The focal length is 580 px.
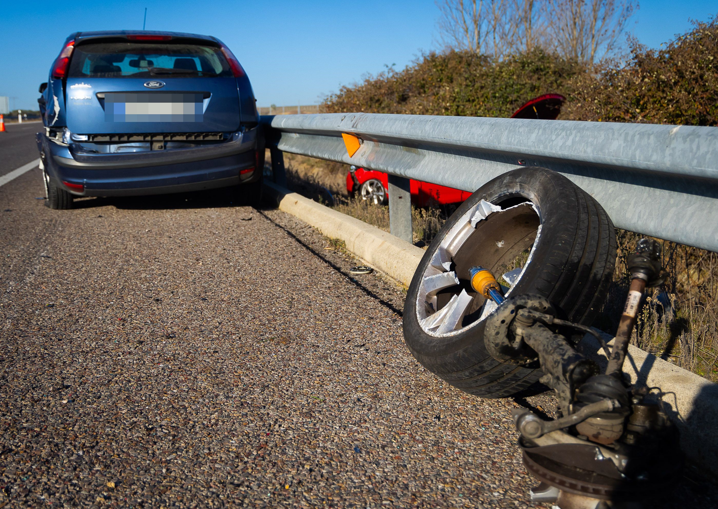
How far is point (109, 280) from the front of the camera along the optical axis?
145 inches

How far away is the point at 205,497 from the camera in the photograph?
65.0 inches

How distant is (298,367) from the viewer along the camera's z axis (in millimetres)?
2472

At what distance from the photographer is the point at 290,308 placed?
3178 millimetres

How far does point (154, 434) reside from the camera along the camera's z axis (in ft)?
6.44

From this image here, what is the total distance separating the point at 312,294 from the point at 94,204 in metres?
4.21

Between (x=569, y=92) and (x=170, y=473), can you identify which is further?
(x=569, y=92)

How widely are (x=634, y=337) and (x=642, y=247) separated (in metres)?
0.90

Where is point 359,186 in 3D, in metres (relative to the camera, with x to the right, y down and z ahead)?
(0.00, -0.95, 8.16)

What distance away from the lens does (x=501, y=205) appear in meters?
2.70

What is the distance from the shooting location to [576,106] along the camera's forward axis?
6.20m

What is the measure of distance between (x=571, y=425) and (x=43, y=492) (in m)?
1.45

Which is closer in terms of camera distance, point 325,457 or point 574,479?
point 574,479

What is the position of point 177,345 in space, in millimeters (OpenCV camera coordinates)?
(-836, 421, 2698)

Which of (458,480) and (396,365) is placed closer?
(458,480)

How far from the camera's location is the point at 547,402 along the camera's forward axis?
7.12ft

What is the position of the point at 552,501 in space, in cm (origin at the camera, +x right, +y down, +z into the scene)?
(52, 67, 159)

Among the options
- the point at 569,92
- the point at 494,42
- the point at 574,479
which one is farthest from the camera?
the point at 494,42

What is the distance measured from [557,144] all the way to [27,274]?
3365mm

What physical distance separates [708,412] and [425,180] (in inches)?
88.6

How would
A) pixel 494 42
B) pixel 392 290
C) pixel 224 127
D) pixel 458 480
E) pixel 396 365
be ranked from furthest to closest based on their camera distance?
pixel 494 42
pixel 224 127
pixel 392 290
pixel 396 365
pixel 458 480

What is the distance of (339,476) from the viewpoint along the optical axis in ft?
5.73

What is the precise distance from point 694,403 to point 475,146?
1632 mm
